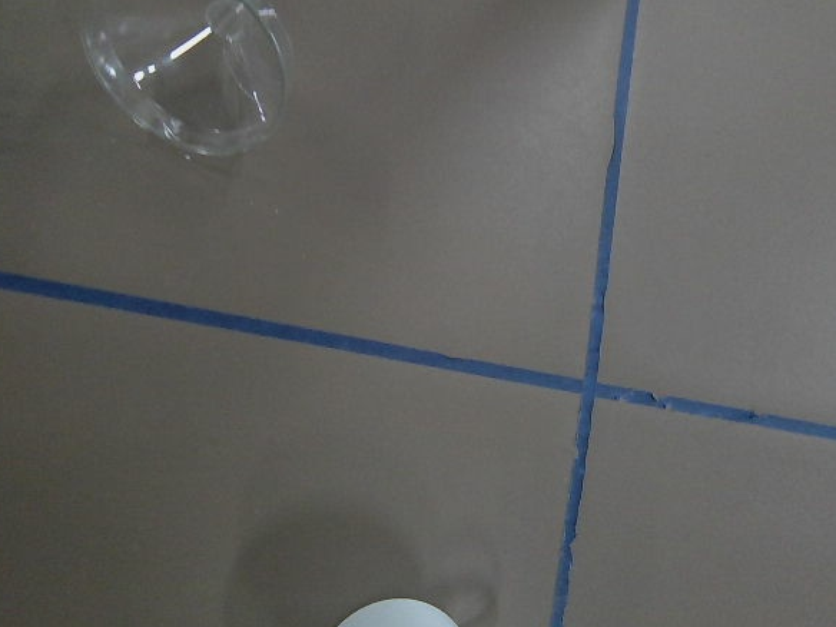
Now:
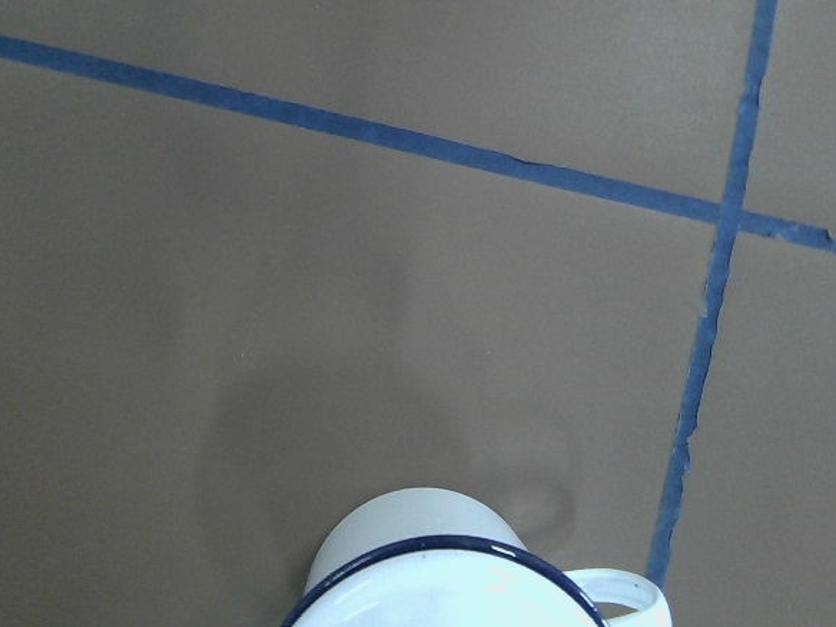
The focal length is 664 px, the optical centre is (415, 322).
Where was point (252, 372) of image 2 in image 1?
[264, 524]
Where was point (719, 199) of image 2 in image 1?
[582, 376]
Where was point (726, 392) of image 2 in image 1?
[593, 510]
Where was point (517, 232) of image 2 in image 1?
[449, 408]
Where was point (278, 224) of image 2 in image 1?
[280, 412]
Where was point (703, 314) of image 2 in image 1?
[575, 456]
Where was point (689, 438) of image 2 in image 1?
[571, 545]
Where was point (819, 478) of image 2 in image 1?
[657, 564]
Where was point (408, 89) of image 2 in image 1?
[369, 310]
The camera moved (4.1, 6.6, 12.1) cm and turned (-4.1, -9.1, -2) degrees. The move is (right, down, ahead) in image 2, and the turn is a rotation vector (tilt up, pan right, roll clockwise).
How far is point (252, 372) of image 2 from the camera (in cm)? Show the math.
Same point in image 1: (264, 524)
Lens distortion: small
Without the rotation = (264, 524) rotated by (4.1, 9.1, 2) degrees = (368, 466)
Shift in x = 368 - 252 = 116 px
Pixels from centre = 368 - 415 = -47 px
Depth = (focal length * move right - pixels from centre * move ahead) / shift = (664 * 4.1 - (-47) * 12.1) / 116 = (2722.4 - (-568.7)) / 116 = 3291.1 / 116 = 28.4 cm
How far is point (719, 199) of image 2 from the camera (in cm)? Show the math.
Same point in image 1: (582, 376)
Lens distortion: small
Without the rotation = (582, 376) rotated by (4.1, 9.1, 2) degrees = (698, 338)
Shift in y = 338 - 199 = 139 px
Pixels from centre = 338 - 322 = 16 px
Depth = (focal length * move down - pixels from centre * move ahead) / shift = (664 * 6.6 - 16 * 12.1) / 139 = (4382.4 - 193.6) / 139 = 4188.8 / 139 = 30.1 cm
